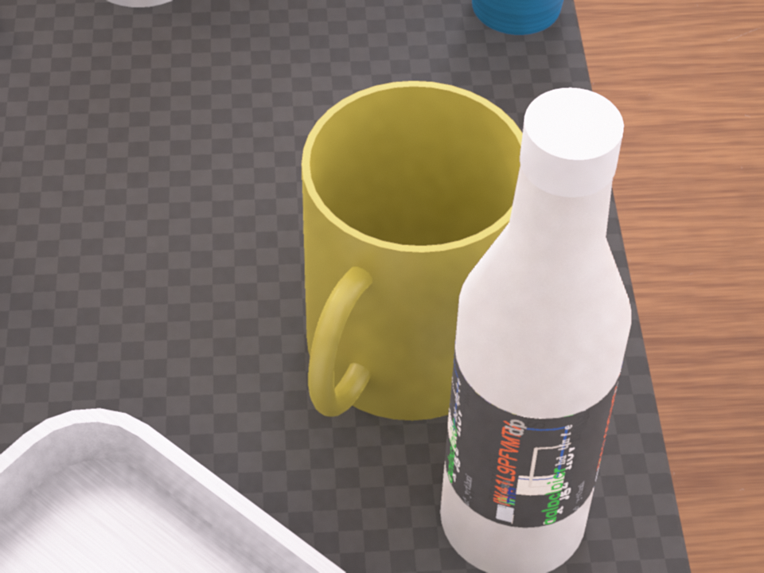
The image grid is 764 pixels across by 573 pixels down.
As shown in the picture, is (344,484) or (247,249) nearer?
(344,484)

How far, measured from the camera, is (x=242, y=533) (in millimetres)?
661

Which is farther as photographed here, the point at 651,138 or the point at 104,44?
the point at 651,138

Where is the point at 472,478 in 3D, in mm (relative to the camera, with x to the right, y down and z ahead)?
(34, 72, 626)

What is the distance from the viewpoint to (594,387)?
1.876 feet

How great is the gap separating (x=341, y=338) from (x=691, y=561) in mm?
988

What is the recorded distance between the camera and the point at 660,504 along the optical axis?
691 mm

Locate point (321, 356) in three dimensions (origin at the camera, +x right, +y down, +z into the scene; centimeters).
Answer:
(-2.3, 2.7, 63.6)

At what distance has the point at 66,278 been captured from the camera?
0.76 metres

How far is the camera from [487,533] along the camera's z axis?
0.65 m

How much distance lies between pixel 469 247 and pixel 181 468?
0.15m

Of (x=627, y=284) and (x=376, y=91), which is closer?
(x=376, y=91)

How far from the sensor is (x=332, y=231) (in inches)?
25.12

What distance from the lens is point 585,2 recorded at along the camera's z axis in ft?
6.82

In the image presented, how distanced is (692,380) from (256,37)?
973mm

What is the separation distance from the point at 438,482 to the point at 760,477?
1.02m

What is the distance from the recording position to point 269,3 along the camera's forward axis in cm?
87.5
